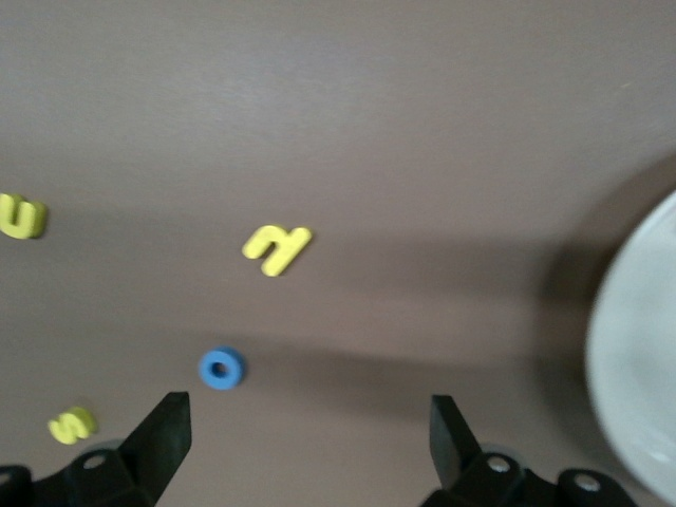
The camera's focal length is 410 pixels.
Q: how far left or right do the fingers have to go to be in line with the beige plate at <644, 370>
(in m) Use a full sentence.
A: Seen from the wrist camera, the beige plate at <644, 370> is offset from the fingertips by 0.166 m to the right.
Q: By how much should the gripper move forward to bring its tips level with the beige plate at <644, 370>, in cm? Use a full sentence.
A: Along the tool axis, the beige plate at <644, 370> sits beyond the tool tip by 4.1 cm.
